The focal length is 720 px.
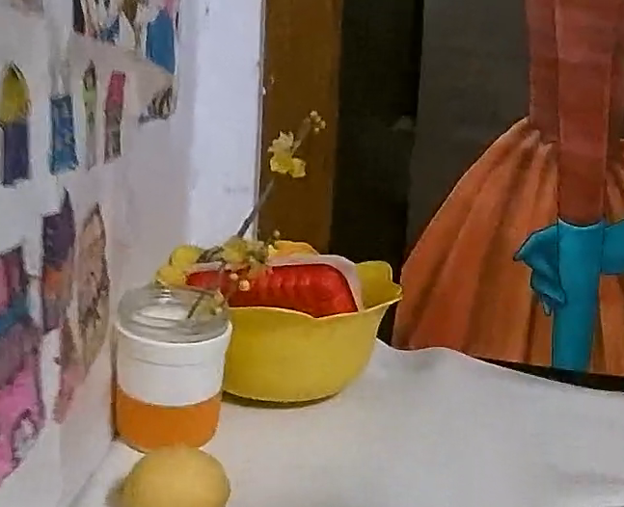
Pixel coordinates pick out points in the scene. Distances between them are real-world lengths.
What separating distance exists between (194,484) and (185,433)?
10.8 centimetres

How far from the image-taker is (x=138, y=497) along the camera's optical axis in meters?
0.389

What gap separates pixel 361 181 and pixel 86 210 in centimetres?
59.0

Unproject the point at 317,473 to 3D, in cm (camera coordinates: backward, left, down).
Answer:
(-50.2, -0.6, 15.8)

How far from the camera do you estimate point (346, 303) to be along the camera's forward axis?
0.589m

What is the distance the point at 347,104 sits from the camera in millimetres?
941

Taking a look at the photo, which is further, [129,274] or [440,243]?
[440,243]

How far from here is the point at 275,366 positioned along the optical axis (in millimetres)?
567

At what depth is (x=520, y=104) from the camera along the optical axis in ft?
3.076

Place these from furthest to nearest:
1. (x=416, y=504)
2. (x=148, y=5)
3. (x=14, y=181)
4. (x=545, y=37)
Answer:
(x=545, y=37), (x=148, y=5), (x=416, y=504), (x=14, y=181)

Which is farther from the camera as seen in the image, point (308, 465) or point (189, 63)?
point (189, 63)

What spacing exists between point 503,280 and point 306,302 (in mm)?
492

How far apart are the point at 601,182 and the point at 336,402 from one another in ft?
1.868

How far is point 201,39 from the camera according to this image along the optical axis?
0.716 metres

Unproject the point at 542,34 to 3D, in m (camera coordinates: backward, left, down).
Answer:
(-0.915, -0.320, -0.306)

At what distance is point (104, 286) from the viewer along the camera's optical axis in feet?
1.557

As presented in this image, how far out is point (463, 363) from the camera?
74.2 cm

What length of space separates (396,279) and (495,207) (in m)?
0.172

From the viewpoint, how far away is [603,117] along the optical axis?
939 mm

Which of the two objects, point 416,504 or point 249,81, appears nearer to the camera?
point 416,504

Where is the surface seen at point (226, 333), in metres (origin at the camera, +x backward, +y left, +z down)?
(-0.506, 0.061, 0.057)

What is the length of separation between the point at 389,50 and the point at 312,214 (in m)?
0.305

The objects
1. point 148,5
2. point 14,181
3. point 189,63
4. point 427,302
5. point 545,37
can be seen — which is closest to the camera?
point 14,181
